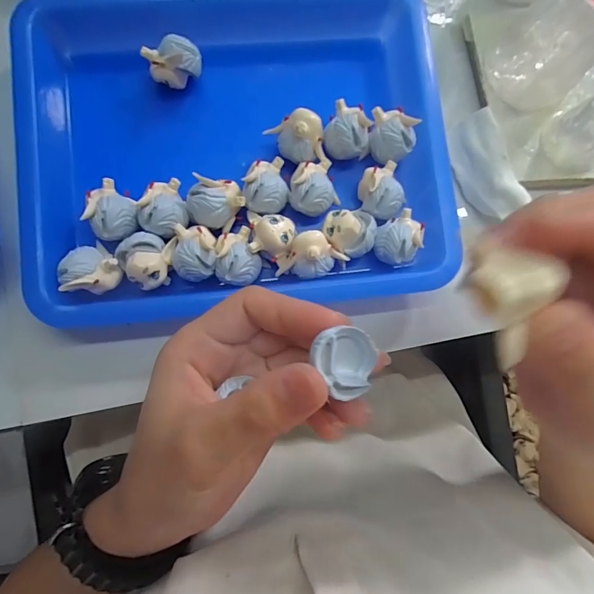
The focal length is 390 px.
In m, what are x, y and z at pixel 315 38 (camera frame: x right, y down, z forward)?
(0.011, -0.154, 0.233)

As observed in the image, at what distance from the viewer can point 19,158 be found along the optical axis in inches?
7.61

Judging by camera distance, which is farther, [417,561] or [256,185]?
[256,185]

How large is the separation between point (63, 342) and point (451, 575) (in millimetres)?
215

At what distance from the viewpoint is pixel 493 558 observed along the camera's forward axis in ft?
0.552

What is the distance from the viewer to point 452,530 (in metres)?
0.180

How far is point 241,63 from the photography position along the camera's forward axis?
229 mm

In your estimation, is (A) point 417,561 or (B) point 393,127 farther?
(B) point 393,127

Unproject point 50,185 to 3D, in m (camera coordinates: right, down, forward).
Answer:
(-0.126, -0.057, 0.199)

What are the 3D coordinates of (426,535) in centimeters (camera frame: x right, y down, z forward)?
(5.9, 10.9, 17.8)

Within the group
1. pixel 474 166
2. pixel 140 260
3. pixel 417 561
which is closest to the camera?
pixel 417 561

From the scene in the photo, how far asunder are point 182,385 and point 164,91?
171mm

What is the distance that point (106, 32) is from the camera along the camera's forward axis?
0.696ft

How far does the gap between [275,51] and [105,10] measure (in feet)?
0.307

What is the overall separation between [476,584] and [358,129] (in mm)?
212

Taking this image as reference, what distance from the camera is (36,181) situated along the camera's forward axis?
19.4 cm

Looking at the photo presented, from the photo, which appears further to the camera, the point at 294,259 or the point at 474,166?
the point at 474,166

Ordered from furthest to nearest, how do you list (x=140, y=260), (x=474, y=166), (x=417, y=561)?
(x=474, y=166) → (x=140, y=260) → (x=417, y=561)

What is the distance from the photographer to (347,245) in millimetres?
206

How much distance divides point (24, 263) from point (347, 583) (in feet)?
0.665

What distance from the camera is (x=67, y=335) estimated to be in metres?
0.208

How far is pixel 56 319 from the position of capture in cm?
19.0

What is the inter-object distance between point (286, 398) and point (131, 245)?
0.119 metres
